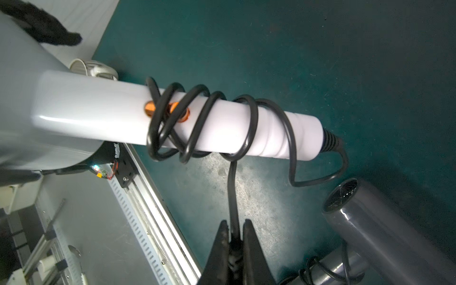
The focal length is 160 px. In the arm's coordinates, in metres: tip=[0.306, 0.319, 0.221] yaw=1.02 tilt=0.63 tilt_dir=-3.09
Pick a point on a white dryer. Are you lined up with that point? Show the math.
White dryer: pixel (222, 123)
Where the gripper would land, going straight down: (278, 174)
Error right in the image ≈ -0.007 m
Error up in the image ≈ 0.060 m
Image right, in the arm's axes = (cos(yaw), sin(yaw)) = (cos(1.02), sin(1.02)) = (0.523, 0.852)
Image up, in the arm's axes = (-sin(yaw), cos(yaw)) = (-0.852, 0.523)
Move = error right × image right + error up × image up = -0.007 × (0.523, 0.852) + 0.060 × (-0.852, 0.523) = (-0.055, 0.025) m
Target = tip + move = (0.306, 0.319) + (-0.055, 0.025) = (0.251, 0.344) m
Distance to move = √((-0.055)² + 0.025²) = 0.060 m
Lined up (within 0.02 m)? 0.060 ≥ 0.02, so no
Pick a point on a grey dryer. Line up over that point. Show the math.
Grey dryer: pixel (385, 222)
Where the gripper would land, going straight down: (278, 174)
Error right in the image ≈ 0.126 m
Error up in the image ≈ -0.033 m
Image right, in the arm's axes = (cos(yaw), sin(yaw)) = (cos(1.02), sin(1.02)) = (0.523, 0.852)
Image up, in the arm's axes = (-sin(yaw), cos(yaw)) = (-0.852, 0.523)
Move = error right × image right + error up × image up = 0.126 × (0.523, 0.852) + (-0.033) × (-0.852, 0.523) = (0.094, 0.090) m
Target = tip + move = (0.306, 0.319) + (0.094, 0.090) = (0.400, 0.409) m
Distance to move = √(0.094² + 0.090²) = 0.130 m
Lined up before the move (within 0.02 m)? 0.130 ≥ 0.02, so no
